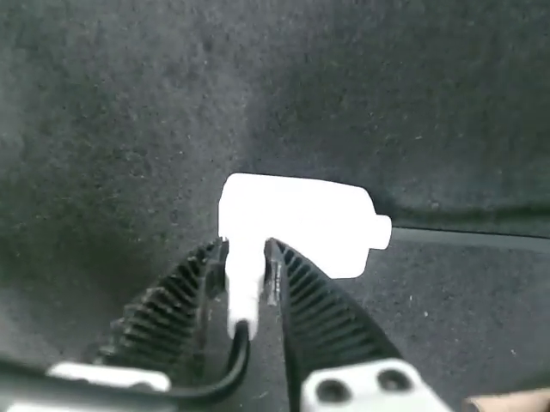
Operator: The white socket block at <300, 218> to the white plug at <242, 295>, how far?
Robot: 3.2 cm
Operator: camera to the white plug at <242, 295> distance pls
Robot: 12.0 cm
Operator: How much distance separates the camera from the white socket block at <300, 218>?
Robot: 13.1 cm
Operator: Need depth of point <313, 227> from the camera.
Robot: 13.3 cm
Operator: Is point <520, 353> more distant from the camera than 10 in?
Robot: No
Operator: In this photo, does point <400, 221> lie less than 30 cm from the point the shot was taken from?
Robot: Yes
